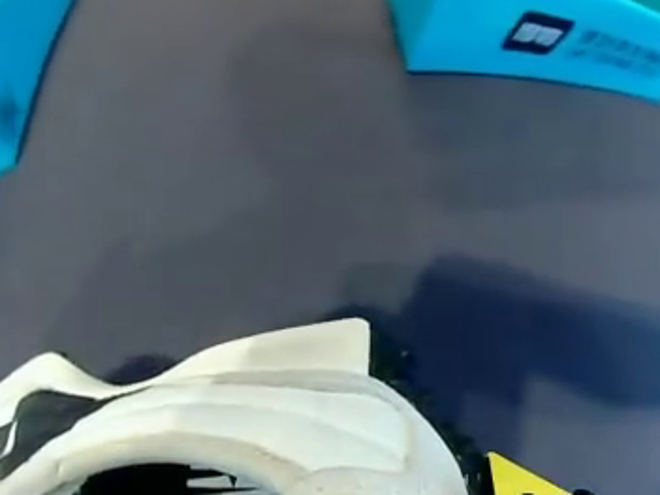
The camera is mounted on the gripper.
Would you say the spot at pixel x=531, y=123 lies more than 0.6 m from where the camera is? no
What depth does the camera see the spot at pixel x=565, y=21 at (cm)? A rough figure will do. 26 cm
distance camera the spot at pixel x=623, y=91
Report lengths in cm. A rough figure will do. 36 cm
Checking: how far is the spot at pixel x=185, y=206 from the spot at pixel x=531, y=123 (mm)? 318 mm
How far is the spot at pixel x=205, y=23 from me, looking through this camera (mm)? 354 mm
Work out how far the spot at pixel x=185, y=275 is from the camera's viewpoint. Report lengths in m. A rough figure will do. 0.29 m
